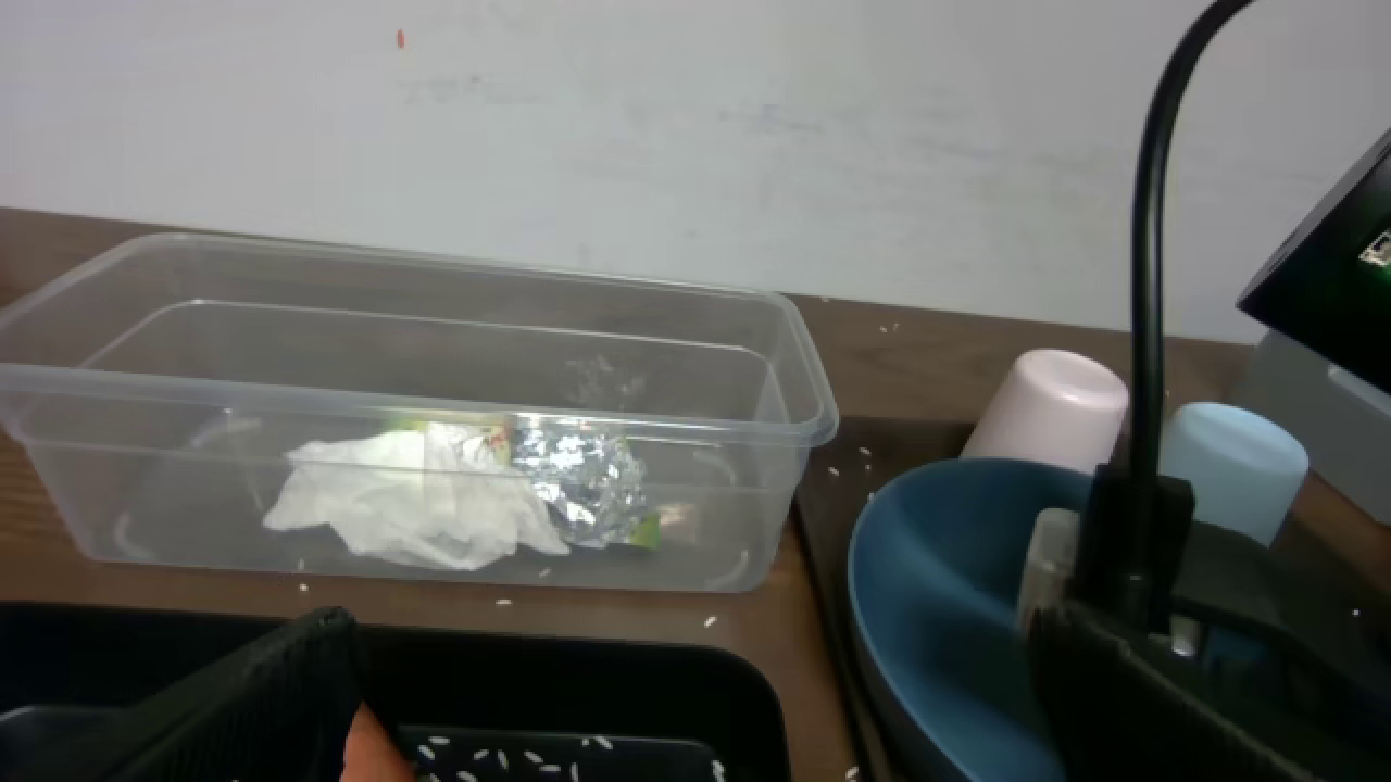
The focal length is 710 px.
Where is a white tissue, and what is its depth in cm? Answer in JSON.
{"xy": [414, 492], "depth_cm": 26.9}
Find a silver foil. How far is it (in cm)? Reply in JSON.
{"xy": [581, 468], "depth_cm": 26.6}
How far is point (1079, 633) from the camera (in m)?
0.09
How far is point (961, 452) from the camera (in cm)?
43.7
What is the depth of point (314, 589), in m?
0.29
